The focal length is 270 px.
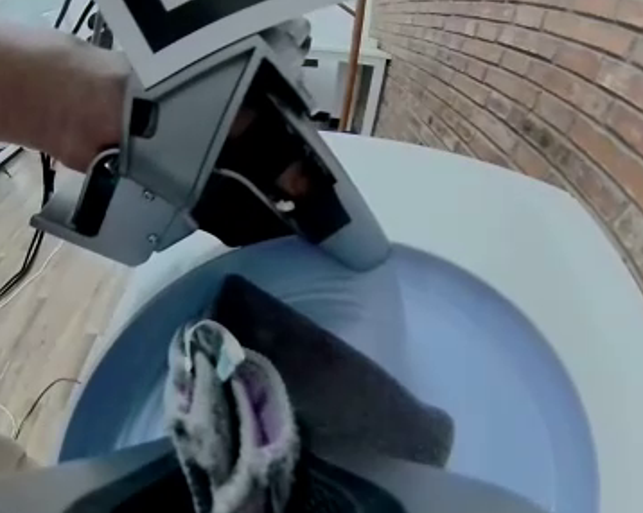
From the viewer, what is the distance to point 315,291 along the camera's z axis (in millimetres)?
167

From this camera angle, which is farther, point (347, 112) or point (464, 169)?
point (347, 112)

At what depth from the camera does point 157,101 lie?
2.39 inches

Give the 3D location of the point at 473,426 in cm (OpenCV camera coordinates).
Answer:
(9.5, 9.3, 14.0)

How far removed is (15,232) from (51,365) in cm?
117.1

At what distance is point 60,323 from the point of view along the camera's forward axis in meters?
0.779

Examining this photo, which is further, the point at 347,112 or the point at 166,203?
the point at 347,112

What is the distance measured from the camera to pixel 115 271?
101.7 cm

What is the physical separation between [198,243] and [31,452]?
1141 millimetres

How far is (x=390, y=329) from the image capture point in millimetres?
167

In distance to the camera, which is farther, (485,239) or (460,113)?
(460,113)

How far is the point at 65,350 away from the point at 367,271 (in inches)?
47.73

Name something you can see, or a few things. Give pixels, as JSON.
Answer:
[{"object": "bunched grey-and-white cloth", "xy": [229, 461]}]

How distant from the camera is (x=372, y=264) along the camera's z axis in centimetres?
16.7

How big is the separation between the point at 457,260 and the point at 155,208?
9.26 inches

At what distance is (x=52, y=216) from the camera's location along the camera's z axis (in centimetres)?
9.0

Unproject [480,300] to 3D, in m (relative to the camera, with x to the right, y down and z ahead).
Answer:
(0.098, 0.024, 0.164)

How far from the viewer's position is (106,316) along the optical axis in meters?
0.862
